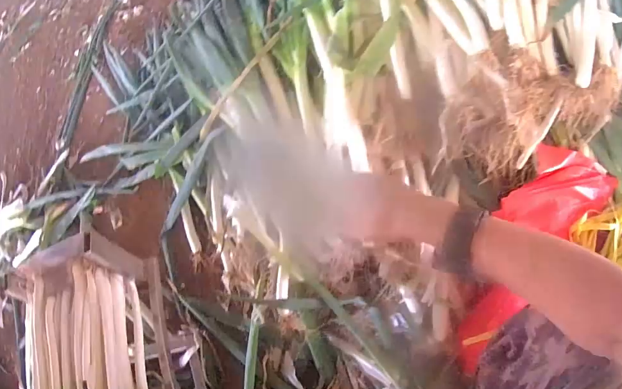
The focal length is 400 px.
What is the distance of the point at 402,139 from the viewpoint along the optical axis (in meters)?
0.659

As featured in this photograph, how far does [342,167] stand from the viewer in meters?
0.633

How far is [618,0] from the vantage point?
49.9 centimetres

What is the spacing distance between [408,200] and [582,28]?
18.95 inches

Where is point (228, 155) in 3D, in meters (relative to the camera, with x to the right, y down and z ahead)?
(-0.179, -0.082, 0.835)

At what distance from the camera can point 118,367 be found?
0.572 m

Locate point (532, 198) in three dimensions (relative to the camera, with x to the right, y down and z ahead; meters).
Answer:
(0.393, 0.003, 0.628)

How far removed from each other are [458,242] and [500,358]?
0.540 ft

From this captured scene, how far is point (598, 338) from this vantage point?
0.245 metres

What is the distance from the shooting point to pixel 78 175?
43.38 inches

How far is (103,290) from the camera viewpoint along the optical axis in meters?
0.621

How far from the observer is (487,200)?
0.652m

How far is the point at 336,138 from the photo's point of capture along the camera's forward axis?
0.635 m

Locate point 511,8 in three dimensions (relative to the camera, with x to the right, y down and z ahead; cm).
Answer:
(30.3, -31.6, 53.5)
